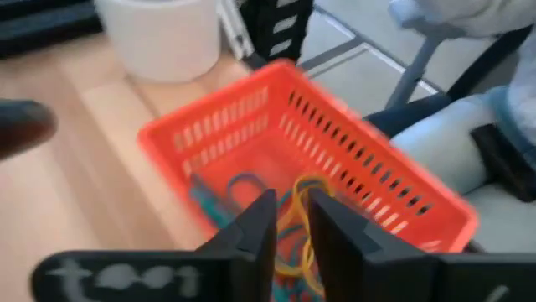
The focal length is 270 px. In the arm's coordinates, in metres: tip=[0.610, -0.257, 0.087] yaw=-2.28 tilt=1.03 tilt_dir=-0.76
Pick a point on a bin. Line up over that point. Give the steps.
Bin: pixel (368, 169)
Spot straight below the gripper: (277, 258)
Gap right in the image ≈ 0.055 m
Gap up in the image ≈ 0.046 m
Image right, in the arm's axes = (cos(yaw), sin(yaw)) = (cos(-2.28), sin(-2.28)) = (-0.651, -0.759)
Image up, in the arm's axes = (-sin(yaw), cos(yaw)) = (0.759, -0.651)
Move = gap right · image right + gap up · image up = 0.055 · (-0.651, -0.759) + 0.046 · (0.759, -0.651) = (-0.001, -0.072) m
Target = tip + move = (0.610, -0.257) + (-0.001, -0.072) = (0.609, -0.329) m
Length of the move = √((-0.001)² + (-0.072)²) = 0.072 m
Lined up already (within 0.02 m)? 0.072 ≥ 0.02, so no
